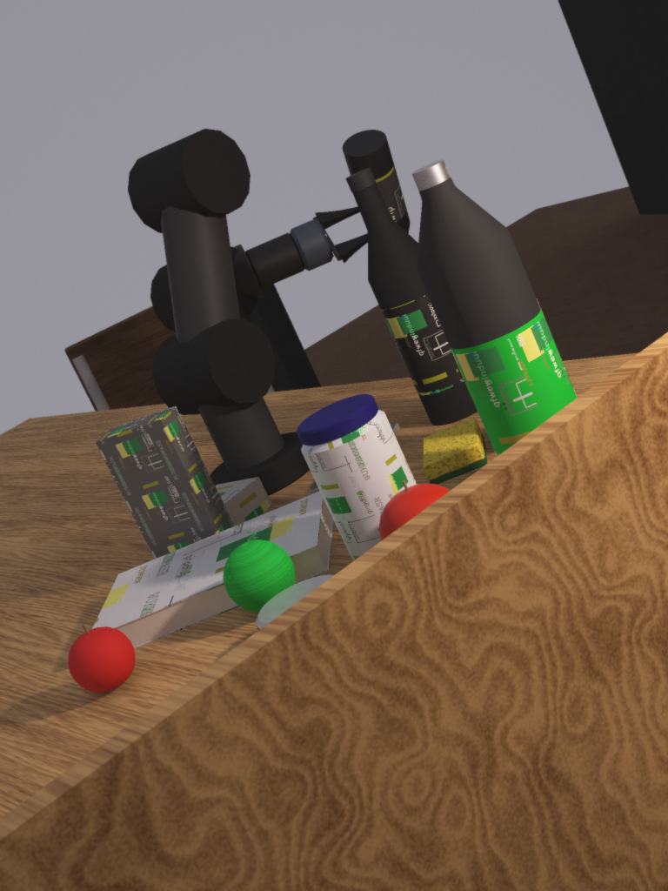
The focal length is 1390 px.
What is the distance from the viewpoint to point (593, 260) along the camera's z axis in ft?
19.06

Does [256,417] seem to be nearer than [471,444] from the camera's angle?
No

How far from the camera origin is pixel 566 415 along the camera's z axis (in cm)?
81.0

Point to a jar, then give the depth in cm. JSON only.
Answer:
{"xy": [355, 466], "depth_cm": 125.1}

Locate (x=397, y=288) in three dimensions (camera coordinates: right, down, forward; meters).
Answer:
(0.071, -0.176, 1.563)

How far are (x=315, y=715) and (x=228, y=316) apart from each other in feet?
3.29

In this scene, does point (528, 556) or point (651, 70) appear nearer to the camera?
point (528, 556)

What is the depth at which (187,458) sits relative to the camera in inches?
58.79

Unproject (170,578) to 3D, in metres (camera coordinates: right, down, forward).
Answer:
(-0.168, 0.136, 1.424)

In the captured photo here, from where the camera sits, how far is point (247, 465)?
5.479 feet

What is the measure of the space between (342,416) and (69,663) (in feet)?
1.10

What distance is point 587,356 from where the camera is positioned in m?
4.54

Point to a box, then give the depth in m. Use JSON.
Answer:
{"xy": [163, 481], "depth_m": 1.499}

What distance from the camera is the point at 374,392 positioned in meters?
1.90

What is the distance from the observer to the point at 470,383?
1251 millimetres

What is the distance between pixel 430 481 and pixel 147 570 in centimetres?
31.8

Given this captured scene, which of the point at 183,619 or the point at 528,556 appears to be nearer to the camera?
the point at 528,556

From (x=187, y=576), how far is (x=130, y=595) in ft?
0.23

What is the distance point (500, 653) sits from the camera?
767 millimetres
